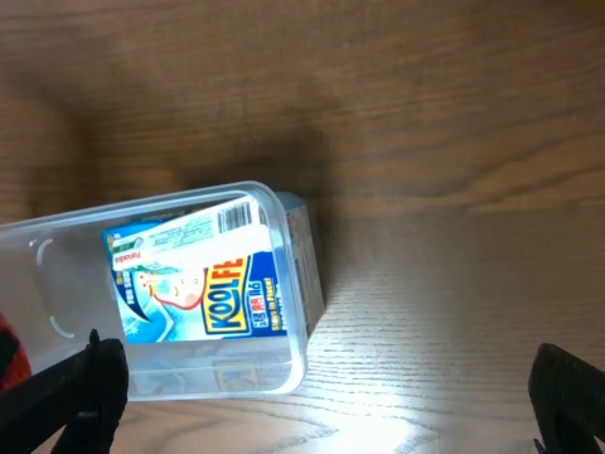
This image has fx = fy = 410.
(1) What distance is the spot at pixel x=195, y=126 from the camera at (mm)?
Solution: 352 millimeters
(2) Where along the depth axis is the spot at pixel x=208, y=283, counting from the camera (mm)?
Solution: 329 millimeters
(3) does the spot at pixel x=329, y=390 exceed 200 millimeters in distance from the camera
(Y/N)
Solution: Y
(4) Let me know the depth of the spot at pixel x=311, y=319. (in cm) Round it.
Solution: 31 centimeters
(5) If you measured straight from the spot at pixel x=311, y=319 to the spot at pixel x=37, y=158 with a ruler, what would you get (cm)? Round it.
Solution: 31 centimeters
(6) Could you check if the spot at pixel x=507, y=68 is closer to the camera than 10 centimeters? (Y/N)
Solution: N
